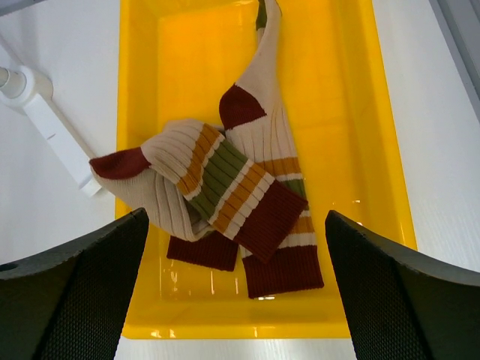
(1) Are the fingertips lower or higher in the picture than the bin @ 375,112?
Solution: lower
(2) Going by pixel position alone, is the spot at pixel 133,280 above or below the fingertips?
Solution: below
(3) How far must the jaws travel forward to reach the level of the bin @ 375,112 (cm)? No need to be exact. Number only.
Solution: 12
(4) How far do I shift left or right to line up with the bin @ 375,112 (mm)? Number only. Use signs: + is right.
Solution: 113
